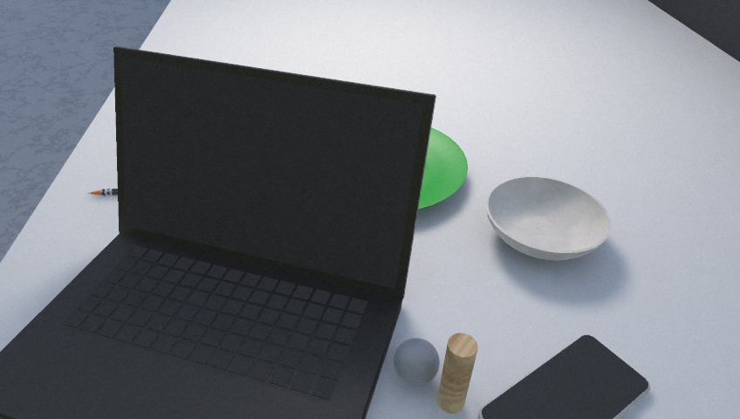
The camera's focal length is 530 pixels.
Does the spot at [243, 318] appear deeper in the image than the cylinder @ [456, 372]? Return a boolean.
True

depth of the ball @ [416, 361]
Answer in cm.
Approximately 44.2 centimetres

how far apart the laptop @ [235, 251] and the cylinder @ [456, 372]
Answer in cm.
Approximately 27.2 centimetres

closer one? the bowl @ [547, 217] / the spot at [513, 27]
The bowl @ [547, 217]

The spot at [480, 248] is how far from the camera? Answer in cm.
Approximately 60.4 centimetres

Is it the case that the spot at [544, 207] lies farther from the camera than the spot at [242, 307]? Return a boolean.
True

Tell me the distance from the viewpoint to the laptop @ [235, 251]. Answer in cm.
Approximately 56.2 centimetres

